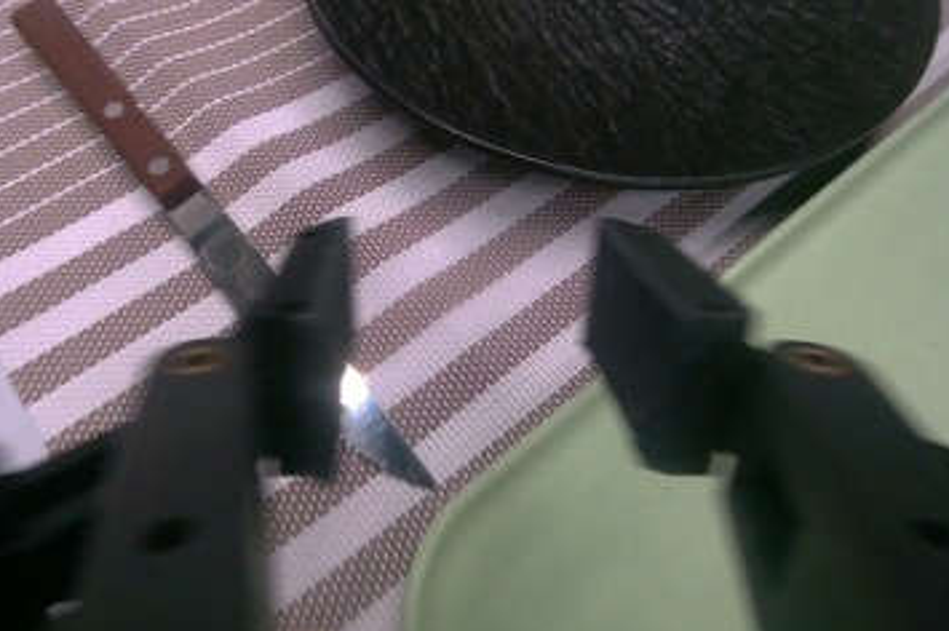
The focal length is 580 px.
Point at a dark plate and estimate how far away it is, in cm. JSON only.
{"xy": [645, 81], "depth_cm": 17.8}
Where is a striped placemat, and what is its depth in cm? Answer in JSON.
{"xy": [498, 322], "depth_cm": 15.7}
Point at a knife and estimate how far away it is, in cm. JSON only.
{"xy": [188, 212], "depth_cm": 17.0}
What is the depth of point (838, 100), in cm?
16.7
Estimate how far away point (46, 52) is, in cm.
19.0
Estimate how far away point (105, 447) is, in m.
0.072
